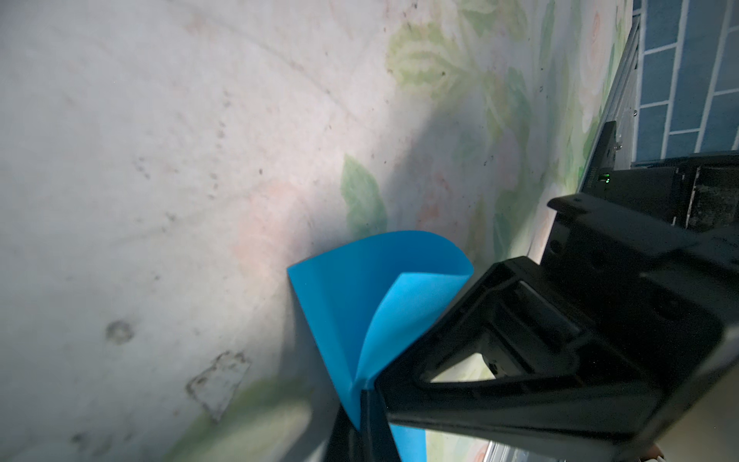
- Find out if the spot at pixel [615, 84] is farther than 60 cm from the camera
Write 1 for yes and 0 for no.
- 0
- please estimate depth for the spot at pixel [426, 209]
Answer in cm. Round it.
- Approx. 11 cm.
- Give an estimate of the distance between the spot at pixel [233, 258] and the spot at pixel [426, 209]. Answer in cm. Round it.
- Approx. 8 cm.
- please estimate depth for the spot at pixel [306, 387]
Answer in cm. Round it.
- Approx. 8 cm.
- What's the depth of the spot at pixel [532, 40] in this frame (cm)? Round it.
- Approx. 16 cm.
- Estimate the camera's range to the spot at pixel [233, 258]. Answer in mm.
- Approx. 63 mm.
